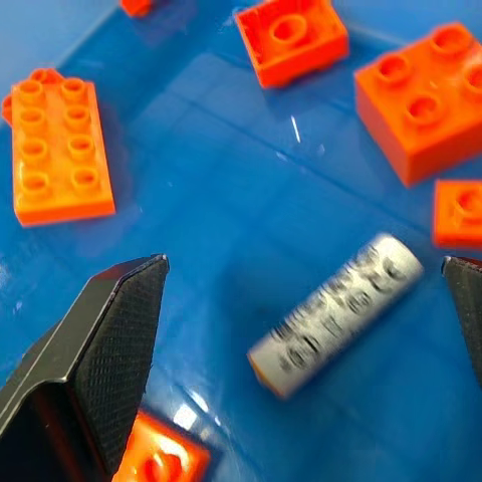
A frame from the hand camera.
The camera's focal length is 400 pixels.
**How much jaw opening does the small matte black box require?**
I can't tell, because I don't see any small matte black box.

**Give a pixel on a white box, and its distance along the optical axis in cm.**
There isn't a white box in this view.

**Find the small silver-grey cylindrical battery. Give the pixel, then the depth in cm.**
(336,314), 9.8 cm

